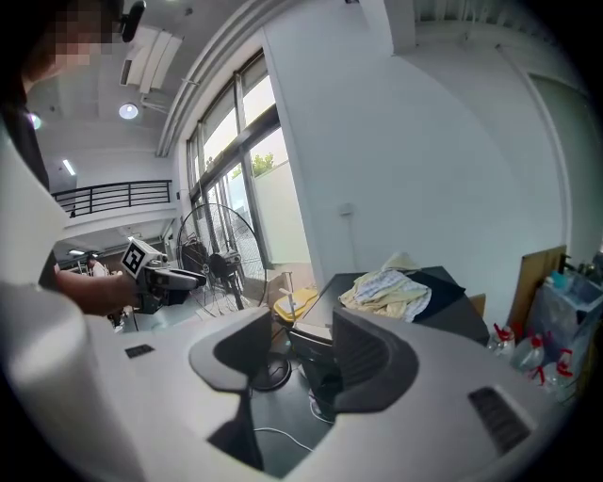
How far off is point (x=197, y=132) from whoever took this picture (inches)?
approx. 103.7 in
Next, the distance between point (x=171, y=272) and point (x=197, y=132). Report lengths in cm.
approx. 441.8 cm
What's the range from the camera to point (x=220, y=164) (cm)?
approx. 212.2 cm
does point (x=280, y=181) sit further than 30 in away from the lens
yep
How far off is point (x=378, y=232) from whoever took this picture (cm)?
approx. 90.8 cm
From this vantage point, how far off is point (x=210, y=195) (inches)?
approx. 104.5 in
